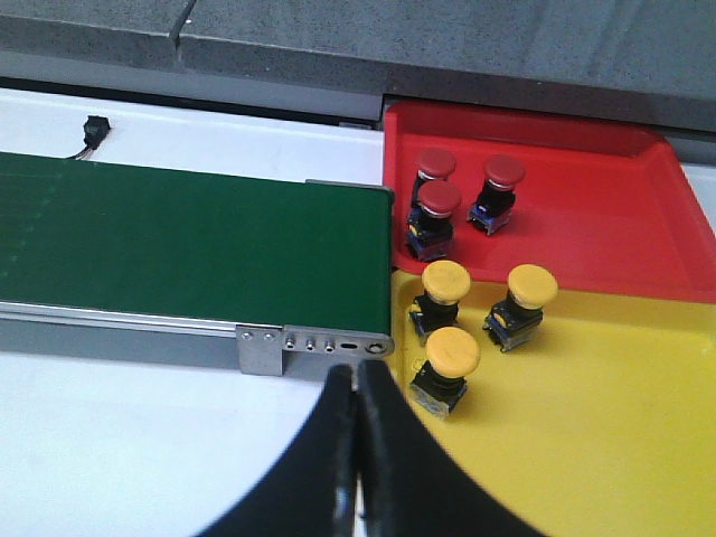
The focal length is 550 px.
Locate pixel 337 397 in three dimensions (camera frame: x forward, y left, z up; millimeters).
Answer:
(95, 3, -24)

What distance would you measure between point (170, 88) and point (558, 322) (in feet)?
1.599

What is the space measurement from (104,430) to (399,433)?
15.08 inches

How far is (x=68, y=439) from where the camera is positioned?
396 millimetres

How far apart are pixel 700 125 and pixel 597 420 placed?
1.218 ft

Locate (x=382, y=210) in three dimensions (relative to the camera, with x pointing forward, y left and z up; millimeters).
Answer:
(474, -24, 39)

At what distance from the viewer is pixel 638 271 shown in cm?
54.3

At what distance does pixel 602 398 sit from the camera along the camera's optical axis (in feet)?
1.480

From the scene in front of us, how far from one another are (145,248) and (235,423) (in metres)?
0.149

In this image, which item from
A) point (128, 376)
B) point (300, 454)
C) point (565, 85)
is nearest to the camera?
point (300, 454)

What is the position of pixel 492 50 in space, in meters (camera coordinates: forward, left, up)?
(0.607, -0.151, 0.224)

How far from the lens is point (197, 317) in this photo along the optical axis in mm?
389

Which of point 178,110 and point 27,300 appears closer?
point 27,300

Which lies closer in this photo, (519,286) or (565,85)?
(519,286)

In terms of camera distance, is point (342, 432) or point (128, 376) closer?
point (342, 432)

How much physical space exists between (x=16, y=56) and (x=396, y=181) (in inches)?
17.50

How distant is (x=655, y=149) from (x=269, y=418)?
51.8cm

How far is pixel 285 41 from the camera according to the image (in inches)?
22.72

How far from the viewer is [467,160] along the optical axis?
24.77 inches

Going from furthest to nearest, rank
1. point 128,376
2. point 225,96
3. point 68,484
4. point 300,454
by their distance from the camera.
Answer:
point 225,96 → point 128,376 → point 68,484 → point 300,454

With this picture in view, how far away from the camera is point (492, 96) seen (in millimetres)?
599

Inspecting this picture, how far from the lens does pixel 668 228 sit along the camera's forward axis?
581mm

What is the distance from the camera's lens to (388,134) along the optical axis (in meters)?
0.601
